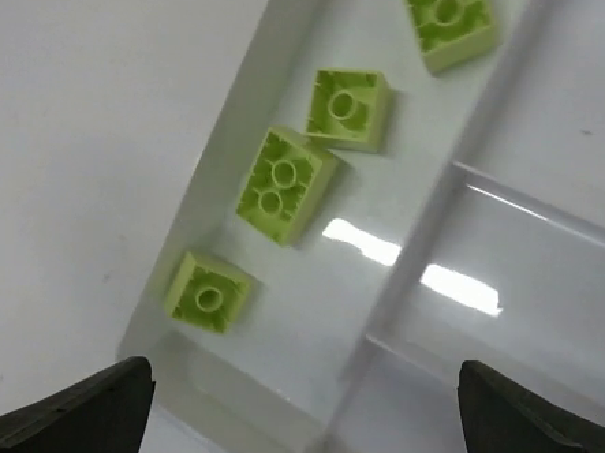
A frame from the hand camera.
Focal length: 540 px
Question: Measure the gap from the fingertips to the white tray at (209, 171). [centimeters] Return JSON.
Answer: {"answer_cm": 14.0}

